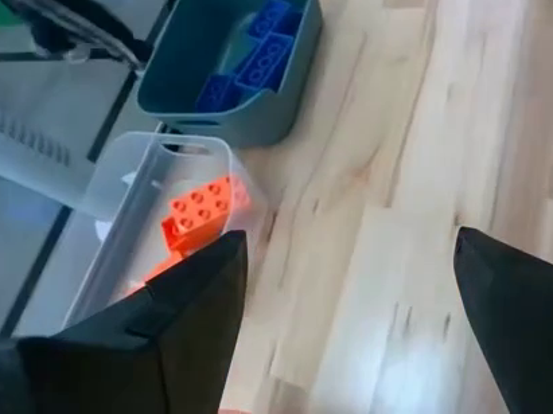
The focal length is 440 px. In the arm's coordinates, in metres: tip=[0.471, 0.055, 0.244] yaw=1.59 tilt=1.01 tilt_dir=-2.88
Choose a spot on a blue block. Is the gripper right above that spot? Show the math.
Blue block: at (273, 11)
Going straight down, the gripper lands at: (452, 394)
Gap right in the image ≈ -0.107 m
Gap up in the image ≈ 0.360 m
Image right, in the arm's axes = (cos(yaw), sin(yaw)) = (cos(1.59), sin(1.59)) = (-0.019, 1.000)
Image up, in the arm's axes = (-sin(yaw), cos(yaw)) = (-1.000, -0.019)
Move = gap right × image right + gap up × image up = -0.107 × (-0.019, 1.000) + 0.360 × (-1.000, -0.019) = (-0.358, -0.114) m
New position = tip + move = (0.471, 0.055) + (-0.358, -0.114) = (0.113, -0.059) m
Distance to move = √((-0.358)² + (-0.114)²) = 0.376 m
Lined up (within 0.02 m)? 0.376 ≥ 0.02, so no
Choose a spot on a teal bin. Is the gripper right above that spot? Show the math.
Teal bin: at (205, 45)
Going straight down, the gripper lands at: (452, 394)
Gap right in the image ≈ -0.198 m
Gap up in the image ≈ 0.360 m
Image right, in the arm's axes = (cos(yaw), sin(yaw)) = (cos(1.59), sin(1.59)) = (-0.019, 1.000)
Image up, in the arm's axes = (-sin(yaw), cos(yaw)) = (-1.000, -0.019)
Move = gap right × image right + gap up × image up = -0.198 × (-0.019, 1.000) + 0.360 × (-1.000, -0.019) = (-0.356, -0.205) m
New position = tip + move = (0.471, 0.055) + (-0.356, -0.205) = (0.115, -0.150) m
Distance to move = √((-0.356)² + (-0.205)²) = 0.411 m
Lined up (within 0.02 m)? 0.411 ≥ 0.02, so no
